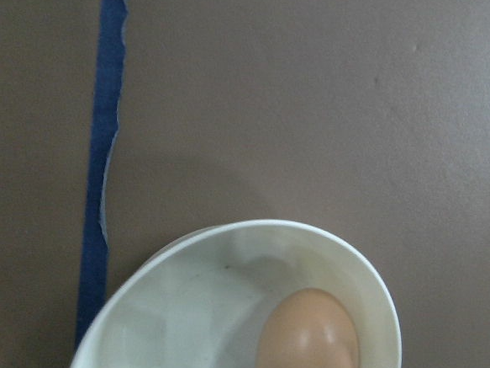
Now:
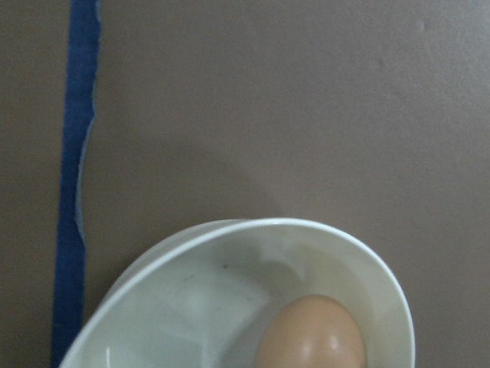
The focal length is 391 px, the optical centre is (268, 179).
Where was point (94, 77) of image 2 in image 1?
[119, 95]
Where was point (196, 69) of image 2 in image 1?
[209, 87]
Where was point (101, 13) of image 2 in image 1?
[125, 38]
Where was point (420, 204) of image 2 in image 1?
[413, 210]
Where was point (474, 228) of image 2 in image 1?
[464, 234]
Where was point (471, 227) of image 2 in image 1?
[461, 233]
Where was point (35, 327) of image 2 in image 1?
[62, 320]
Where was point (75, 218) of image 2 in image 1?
[99, 221]
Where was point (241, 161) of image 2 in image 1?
[249, 170]
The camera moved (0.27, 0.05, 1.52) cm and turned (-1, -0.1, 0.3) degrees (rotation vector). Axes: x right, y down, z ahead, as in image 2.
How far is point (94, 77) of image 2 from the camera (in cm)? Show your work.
Same point in image 1: (119, 95)
Lens distortion: small
With the camera's turn undone = (119, 95) rotated by (1, 0.1, -0.3) degrees = (119, 89)
Disparity in x = 119 − 94 = 25 px
Pixels from centre = 119 − 268 = -149 px
Depth = (focal length × move right − pixels from centre × move ahead) ÷ disparity = (391 × 0.27 − (-149) × 1.52) ÷ 25 = (105.57 − (-226.48)) ÷ 25 = 332.05 ÷ 25 = 13.3 cm
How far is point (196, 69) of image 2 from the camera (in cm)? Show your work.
Same point in image 1: (209, 87)
Lens distortion: small
With the camera's turn undone = (209, 87) rotated by (1, 0.1, -0.3) degrees = (209, 80)
Disparity in x = 209 − 196 = 13 px
Pixels from centre = 209 − 268 = -59 px
Depth = (focal length × move right − pixels from centre × move ahead) ÷ disparity = (391 × 0.27 − (-59) × 1.52) ÷ 13 = (105.57 − (-89.68)) ÷ 13 = 195.25 ÷ 13 = 15.0 cm
